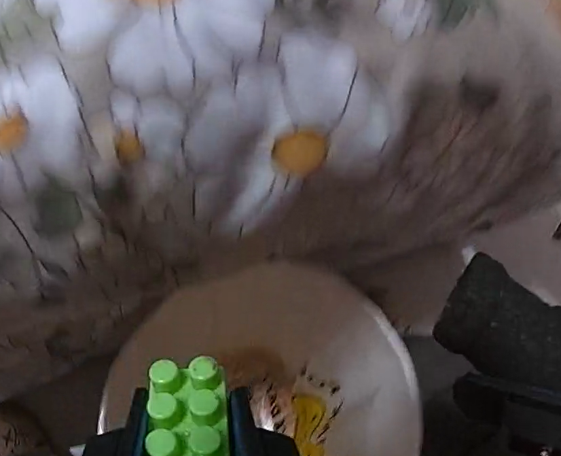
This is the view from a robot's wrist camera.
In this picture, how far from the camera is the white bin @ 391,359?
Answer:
~32.7 centimeters.
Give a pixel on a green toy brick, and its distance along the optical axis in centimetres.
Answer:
187,443, 8.6 centimeters
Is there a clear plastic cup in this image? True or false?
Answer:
False.
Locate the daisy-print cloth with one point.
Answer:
125,81
